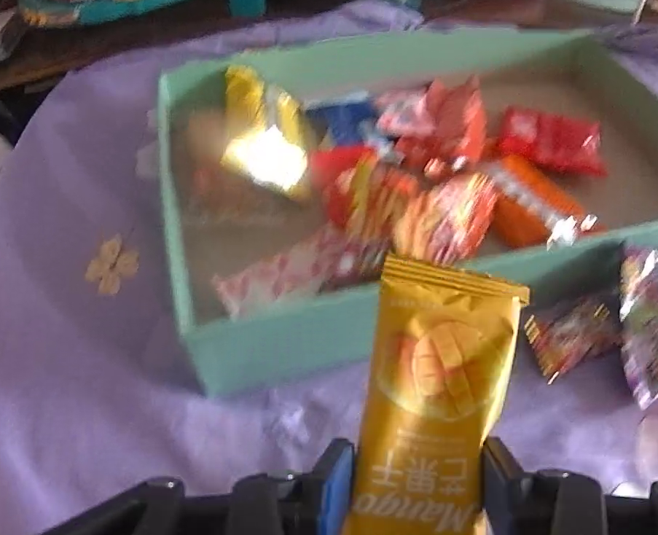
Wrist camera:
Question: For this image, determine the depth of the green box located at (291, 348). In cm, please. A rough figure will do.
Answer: Estimated at 26 centimetres.

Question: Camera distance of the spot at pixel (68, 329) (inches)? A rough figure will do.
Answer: About 12 inches.

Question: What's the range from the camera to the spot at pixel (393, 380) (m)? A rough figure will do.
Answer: That's 0.16 metres.

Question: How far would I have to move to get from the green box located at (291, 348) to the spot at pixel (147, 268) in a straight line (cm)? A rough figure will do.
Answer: My estimate is 12 centimetres.

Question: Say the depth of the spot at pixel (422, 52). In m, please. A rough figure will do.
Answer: Depth: 0.42 metres.

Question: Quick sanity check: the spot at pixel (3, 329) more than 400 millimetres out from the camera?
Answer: no

